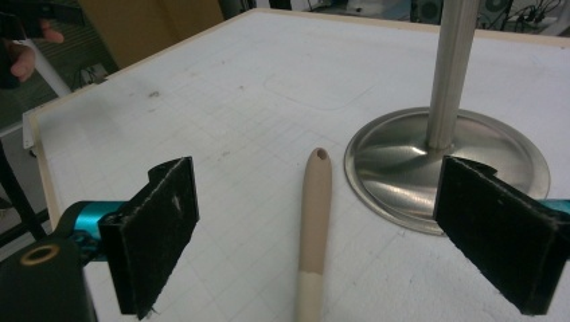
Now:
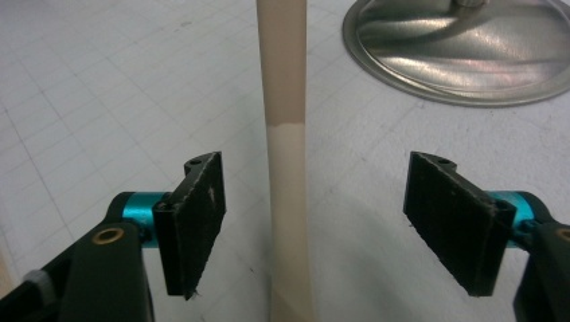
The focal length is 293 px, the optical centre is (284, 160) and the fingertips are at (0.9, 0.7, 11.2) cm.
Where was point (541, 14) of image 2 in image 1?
[500, 145]
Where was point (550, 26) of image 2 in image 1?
[508, 154]
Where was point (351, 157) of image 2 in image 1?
[345, 281]
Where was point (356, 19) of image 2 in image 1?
[355, 150]
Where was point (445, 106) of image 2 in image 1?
[421, 235]
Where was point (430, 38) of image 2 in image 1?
[411, 165]
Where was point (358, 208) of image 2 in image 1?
out of view
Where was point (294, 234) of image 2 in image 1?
out of view
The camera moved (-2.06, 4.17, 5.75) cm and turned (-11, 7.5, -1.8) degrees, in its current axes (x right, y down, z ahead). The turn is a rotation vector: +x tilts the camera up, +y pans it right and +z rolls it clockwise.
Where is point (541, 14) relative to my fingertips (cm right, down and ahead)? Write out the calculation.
Match in image 1: (500, 145)
Lens distortion: small
Corrected for the turn = (500, 145) rotated by (11, -7.5, 1.8) degrees = (451, 97)
Shift in x = 451 - 541 = -90 px
Pixels from centre = 451 - 284 = 167 px
Depth = (focal length * move right - pixels from centre * move ahead) / shift = (293 * (-2.06) - 167 * 5.75) / (-90) = (-603.58 - 960.25) / (-90) = -1563.83 / (-90) = 17.4 cm
Right of the camera = (x - centre x) * depth / focal length = (541 - 284) * 17.4 / 293 = 15.3 cm
Down from the camera = (y - centre y) * depth / focal length = (14 - 160) * 17.4 / 293 = -8.7 cm
From the fingertips = (right, down, depth) - fingertips = (15.3, -8.7, 17.4) - (0.9, 0.7, 11.2) = (14.4, -9.4, 6.2) cm
Between the fingers? no
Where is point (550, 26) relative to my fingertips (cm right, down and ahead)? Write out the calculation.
Match in image 1: (508, 154)
Lens distortion: small
Corrected for the turn = (508, 154) rotated by (11, -7.5, 1.8) degrees = (457, 106)
Shift in x = 457 - 550 = -93 px
Pixels from centre = 457 - 284 = 173 px
Depth = (focal length * move right - pixels from centre * move ahead) / shift = (293 * (-2.06) - 173 * 5.75) / (-93) = (-603.58 - 994.75) / (-93) = -1598.33 / (-93) = 17.2 cm
Right of the camera: about 15.7 cm
Down from the camera: about -8.0 cm
From the fingertips = (right, down, depth) - fingertips = (15.7, -8.0, 17.2) - (0.9, 0.7, 11.2) = (14.8, -8.7, 6.0) cm
Between the fingers? no
